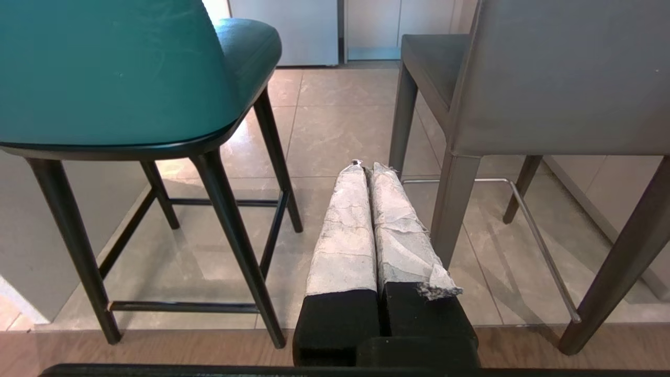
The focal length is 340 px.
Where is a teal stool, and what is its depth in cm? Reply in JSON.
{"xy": [104, 73], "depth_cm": 36.7}
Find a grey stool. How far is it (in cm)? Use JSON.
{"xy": [565, 78], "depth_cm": 39.1}
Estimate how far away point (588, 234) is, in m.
1.07
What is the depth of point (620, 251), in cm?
60.5
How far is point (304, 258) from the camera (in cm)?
102.5
